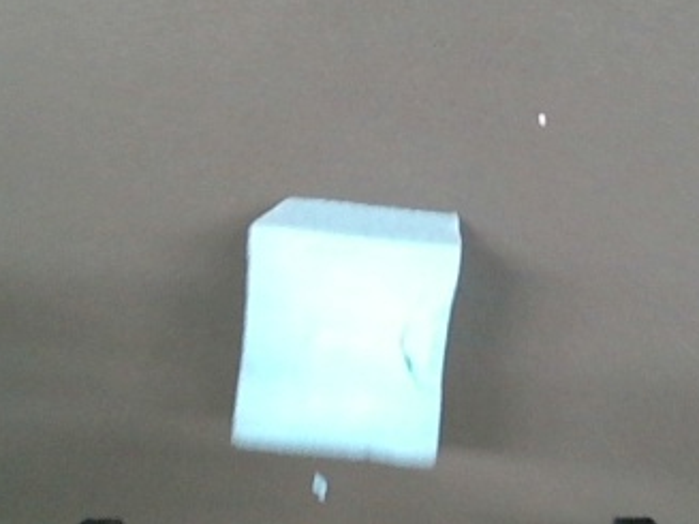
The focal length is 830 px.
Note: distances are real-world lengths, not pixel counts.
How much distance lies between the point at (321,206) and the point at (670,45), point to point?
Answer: Roughly 125 millimeters.
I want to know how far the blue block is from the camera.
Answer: Roughly 233 millimeters.
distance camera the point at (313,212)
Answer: Roughly 260 millimeters.
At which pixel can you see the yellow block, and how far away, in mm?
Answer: I don't see the yellow block anywhere in the frame.
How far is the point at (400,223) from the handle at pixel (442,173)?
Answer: I can't answer that: there isn't a handle in the photo.
